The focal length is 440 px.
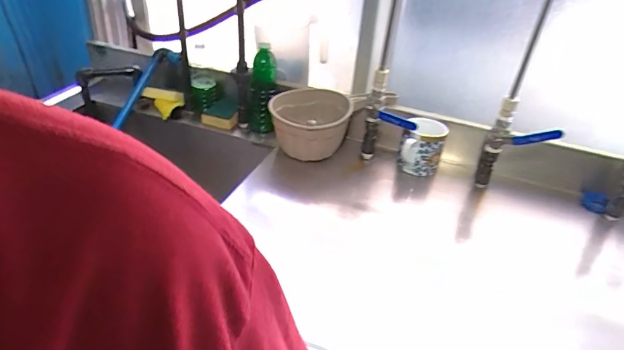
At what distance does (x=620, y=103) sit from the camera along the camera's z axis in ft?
3.37

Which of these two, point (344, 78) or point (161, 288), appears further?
point (344, 78)

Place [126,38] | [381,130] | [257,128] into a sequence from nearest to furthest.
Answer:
[381,130], [257,128], [126,38]

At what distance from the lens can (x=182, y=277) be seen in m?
0.15

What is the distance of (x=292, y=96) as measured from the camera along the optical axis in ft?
3.23

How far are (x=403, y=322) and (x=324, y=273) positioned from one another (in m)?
0.18

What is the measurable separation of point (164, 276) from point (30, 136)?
0.06 meters

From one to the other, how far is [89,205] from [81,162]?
0.046 feet

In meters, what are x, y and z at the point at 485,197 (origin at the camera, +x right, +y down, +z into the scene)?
(0.352, 0.045, 0.893)

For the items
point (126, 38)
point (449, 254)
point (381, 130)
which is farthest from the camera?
point (126, 38)

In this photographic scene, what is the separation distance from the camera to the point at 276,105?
92.6 centimetres

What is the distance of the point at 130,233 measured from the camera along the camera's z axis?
0.14 m

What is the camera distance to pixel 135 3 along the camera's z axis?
121.6 centimetres

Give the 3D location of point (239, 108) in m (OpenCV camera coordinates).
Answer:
(-0.169, -0.156, 1.027)

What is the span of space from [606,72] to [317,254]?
769mm

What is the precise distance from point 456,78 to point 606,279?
510 millimetres

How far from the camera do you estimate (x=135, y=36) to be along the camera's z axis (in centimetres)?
122.1

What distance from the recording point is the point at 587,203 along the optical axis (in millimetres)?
885

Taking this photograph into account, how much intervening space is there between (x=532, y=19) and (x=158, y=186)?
0.85 metres

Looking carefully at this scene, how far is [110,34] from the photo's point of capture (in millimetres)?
1234

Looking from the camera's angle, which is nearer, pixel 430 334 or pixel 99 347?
pixel 99 347

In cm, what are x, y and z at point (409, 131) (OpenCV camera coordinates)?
(19.3, -8.5, 86.7)

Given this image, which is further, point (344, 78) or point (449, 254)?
point (344, 78)
